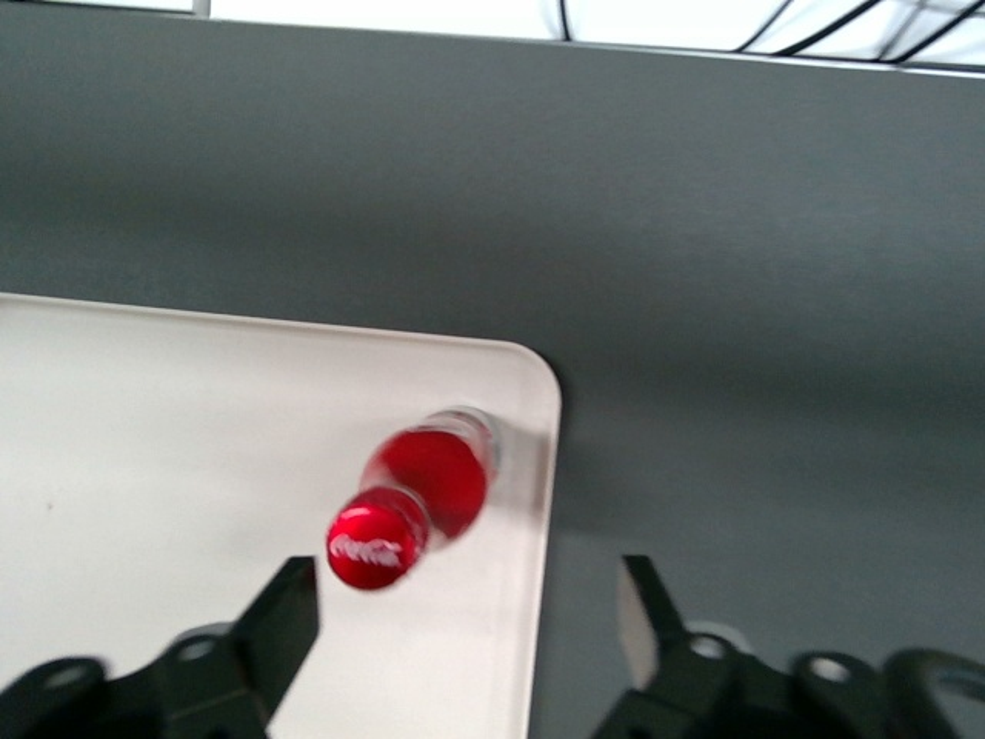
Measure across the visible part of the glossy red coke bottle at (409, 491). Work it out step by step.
Physical size ≈ 4.4 cm
Endpoints: (379, 448), (443, 540)
Size in pixels = √((443 - 379)² + (540 - 448)²) = 112 px
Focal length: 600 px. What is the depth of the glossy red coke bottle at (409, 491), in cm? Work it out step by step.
Depth = focal length · physical size / size in pixels = 600 · 4.4 / 112 = 23.6 cm
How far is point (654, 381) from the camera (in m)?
0.35
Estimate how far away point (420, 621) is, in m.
0.35
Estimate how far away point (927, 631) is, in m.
0.34
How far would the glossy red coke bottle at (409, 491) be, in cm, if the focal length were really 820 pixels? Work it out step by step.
Depth = focal length · physical size / size in pixels = 820 · 4.4 / 112 = 32.2 cm
